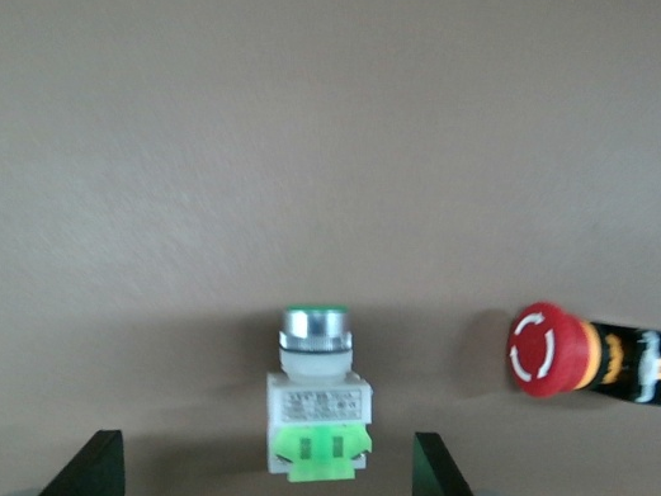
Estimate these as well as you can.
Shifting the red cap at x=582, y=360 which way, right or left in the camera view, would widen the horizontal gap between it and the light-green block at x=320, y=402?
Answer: right
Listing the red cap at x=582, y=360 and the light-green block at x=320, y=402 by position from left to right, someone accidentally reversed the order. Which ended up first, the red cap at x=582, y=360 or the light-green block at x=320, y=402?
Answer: the red cap
